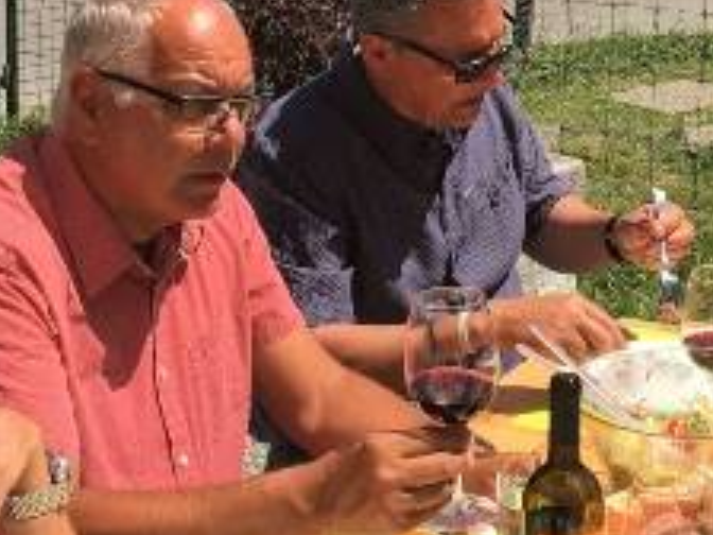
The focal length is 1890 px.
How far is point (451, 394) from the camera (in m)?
2.607
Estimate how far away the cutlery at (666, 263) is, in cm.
380.5
